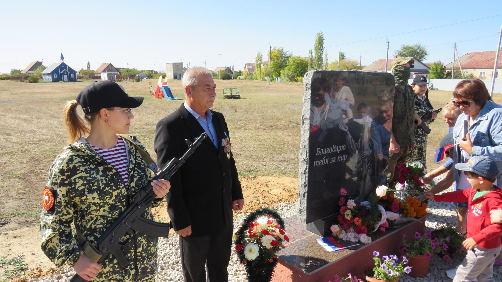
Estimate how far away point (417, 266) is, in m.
3.615
